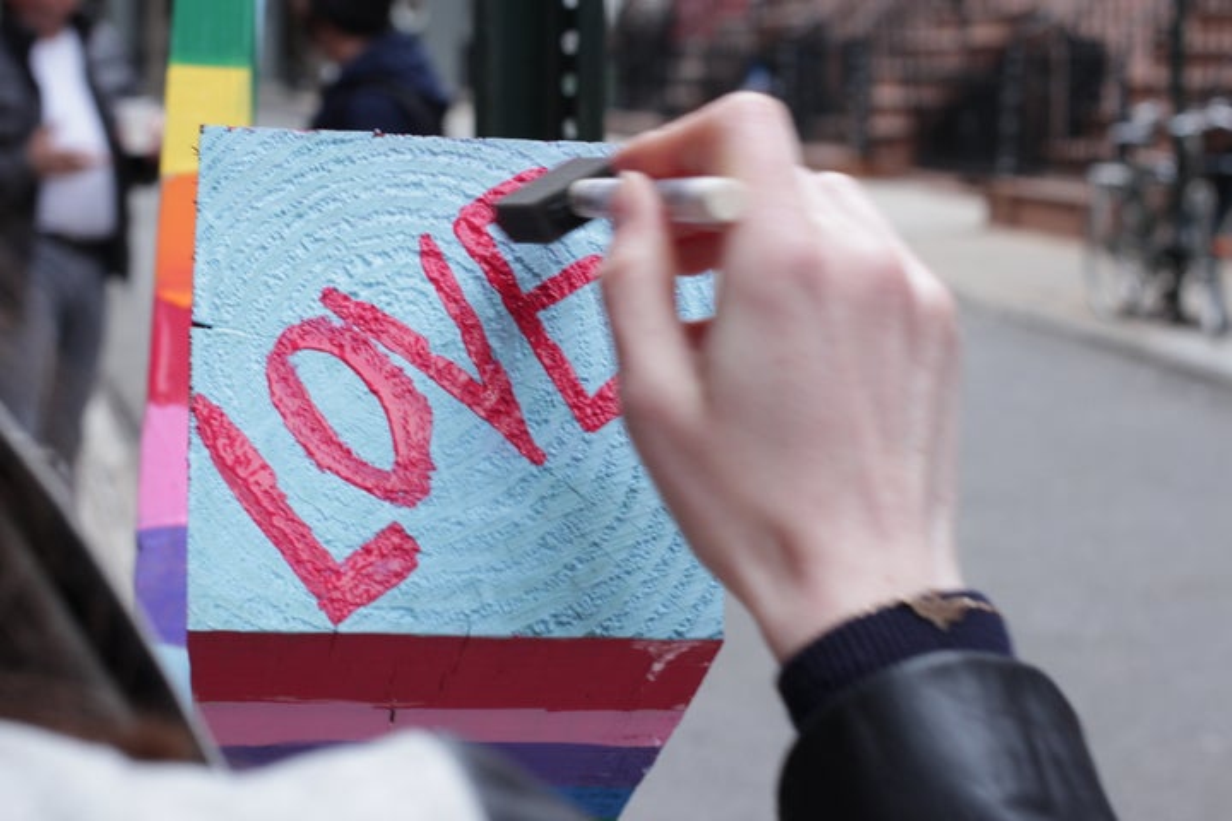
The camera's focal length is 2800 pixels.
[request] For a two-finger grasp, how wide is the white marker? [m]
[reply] 0.012
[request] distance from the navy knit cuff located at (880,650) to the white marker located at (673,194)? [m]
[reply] 0.171
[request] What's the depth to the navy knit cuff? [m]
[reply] 0.823
